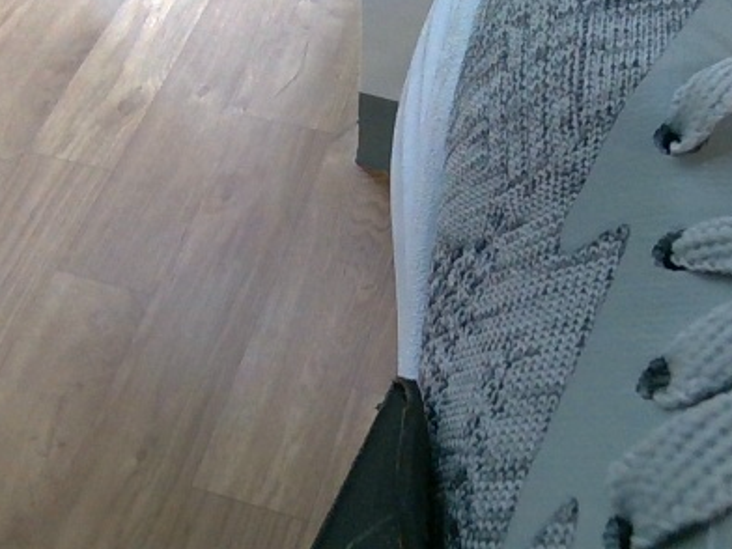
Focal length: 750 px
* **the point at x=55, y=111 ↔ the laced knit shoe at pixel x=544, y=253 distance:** 847 mm
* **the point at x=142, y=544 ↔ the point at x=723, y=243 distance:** 606 mm
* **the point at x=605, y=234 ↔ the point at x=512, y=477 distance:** 28 mm
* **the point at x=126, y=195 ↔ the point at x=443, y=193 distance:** 714 mm
